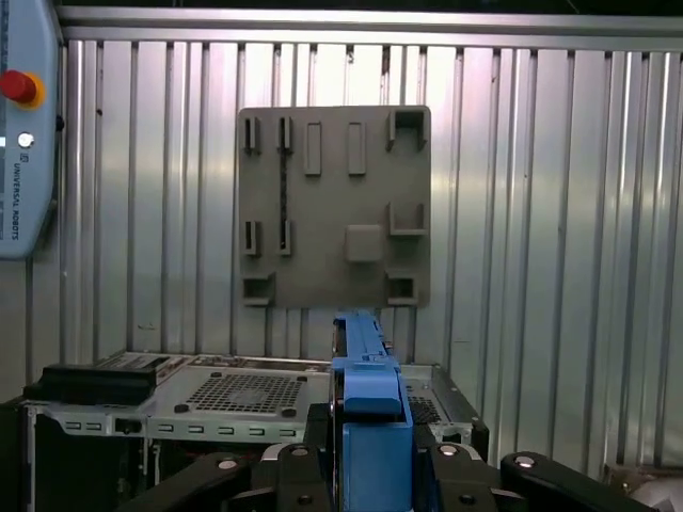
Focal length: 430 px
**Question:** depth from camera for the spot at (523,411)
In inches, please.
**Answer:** 18.4 inches.

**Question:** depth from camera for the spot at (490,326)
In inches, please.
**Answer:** 18.3 inches.

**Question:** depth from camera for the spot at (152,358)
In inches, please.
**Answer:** 17.7 inches.

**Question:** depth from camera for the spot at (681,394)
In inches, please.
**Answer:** 18.2 inches.

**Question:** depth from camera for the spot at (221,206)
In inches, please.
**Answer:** 18.5 inches.

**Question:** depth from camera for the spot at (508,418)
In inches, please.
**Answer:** 18.5 inches.

